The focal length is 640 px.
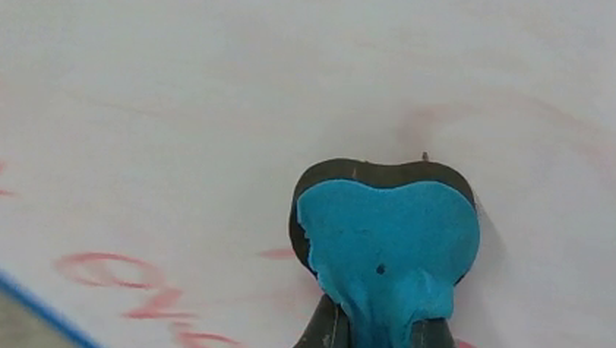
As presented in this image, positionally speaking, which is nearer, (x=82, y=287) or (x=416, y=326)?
(x=416, y=326)

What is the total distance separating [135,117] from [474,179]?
0.245ft

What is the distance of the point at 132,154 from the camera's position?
0.501ft

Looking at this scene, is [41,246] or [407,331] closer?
[407,331]

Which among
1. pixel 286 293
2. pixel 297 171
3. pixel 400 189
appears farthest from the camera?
pixel 286 293

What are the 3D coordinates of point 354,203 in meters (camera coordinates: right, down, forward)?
(0.009, 0.006, 0.119)

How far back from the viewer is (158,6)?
13.1cm

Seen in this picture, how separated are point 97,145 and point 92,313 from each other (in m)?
0.059

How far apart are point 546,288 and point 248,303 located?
0.254 feet

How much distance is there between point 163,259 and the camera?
169mm

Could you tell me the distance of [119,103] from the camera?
147 mm

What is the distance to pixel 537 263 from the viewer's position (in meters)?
0.135

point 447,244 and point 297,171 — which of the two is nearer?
point 447,244

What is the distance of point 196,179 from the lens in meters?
0.151

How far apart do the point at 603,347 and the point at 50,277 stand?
148 mm

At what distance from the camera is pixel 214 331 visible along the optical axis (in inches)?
7.05

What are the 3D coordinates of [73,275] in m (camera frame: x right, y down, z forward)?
(-0.062, 0.028, 0.182)

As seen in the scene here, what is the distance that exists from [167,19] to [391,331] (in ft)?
0.245

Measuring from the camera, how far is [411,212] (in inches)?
4.67

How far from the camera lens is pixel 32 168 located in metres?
0.165

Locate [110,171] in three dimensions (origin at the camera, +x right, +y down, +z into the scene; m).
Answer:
(-0.045, 0.000, 0.158)

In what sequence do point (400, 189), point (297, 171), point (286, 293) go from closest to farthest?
point (400, 189) < point (297, 171) < point (286, 293)
